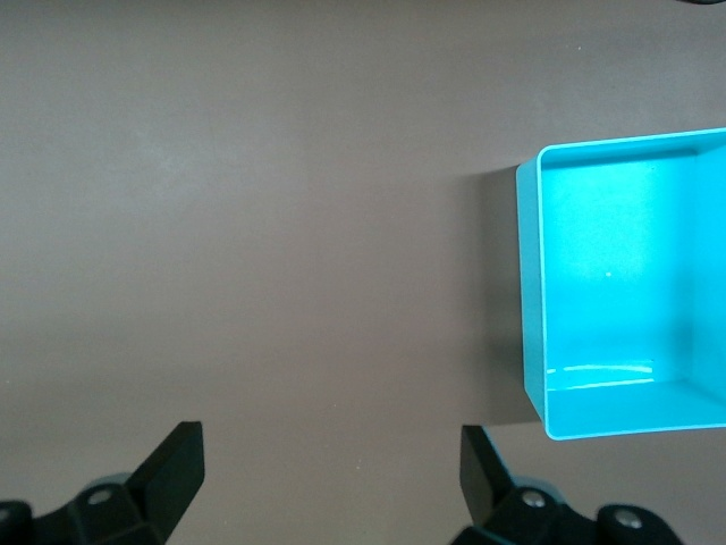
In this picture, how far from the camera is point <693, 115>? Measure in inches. Point <693, 115> sits about 20.8 in away.
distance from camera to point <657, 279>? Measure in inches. Approximately 21.9 in.
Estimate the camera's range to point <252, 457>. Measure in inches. Looks like 24.1 in.
